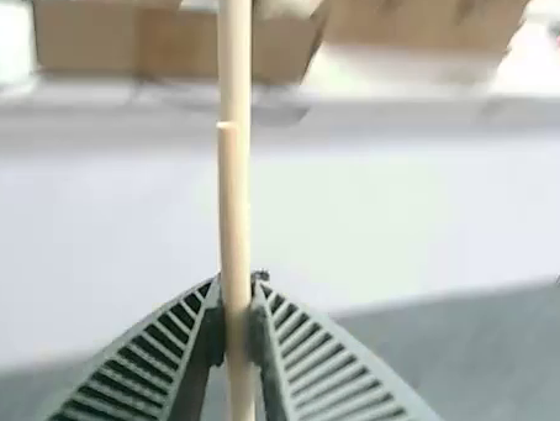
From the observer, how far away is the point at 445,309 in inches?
25.53

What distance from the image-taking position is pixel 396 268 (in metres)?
0.606

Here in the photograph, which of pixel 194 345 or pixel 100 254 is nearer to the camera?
pixel 194 345

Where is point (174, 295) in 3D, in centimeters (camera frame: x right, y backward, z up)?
(-9.8, -51.4, -7.9)

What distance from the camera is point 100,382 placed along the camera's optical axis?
3.78 inches

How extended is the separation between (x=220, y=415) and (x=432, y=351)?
0.777 feet

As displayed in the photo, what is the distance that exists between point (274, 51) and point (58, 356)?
13.44 inches

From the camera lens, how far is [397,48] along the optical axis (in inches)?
19.07

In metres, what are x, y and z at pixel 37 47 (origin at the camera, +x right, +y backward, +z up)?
(-0.144, -0.324, 0.097)

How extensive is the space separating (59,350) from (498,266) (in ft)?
1.607

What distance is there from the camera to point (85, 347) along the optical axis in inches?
20.12

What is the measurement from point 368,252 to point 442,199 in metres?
0.090

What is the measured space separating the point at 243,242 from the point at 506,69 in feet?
1.514

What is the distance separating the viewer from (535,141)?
56.5 cm

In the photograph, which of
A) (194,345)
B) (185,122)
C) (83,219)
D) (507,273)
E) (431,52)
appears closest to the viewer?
(194,345)

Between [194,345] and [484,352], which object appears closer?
[194,345]

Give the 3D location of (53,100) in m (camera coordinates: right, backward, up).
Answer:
(-0.140, -0.337, 0.068)

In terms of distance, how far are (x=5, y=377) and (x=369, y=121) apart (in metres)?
0.388

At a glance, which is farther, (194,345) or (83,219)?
(83,219)

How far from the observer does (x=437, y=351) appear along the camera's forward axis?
1.949ft

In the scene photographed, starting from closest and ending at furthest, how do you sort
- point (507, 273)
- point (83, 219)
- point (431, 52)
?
point (83, 219) → point (431, 52) → point (507, 273)

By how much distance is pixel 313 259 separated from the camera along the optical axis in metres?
0.554

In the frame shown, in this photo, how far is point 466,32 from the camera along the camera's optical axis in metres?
0.490
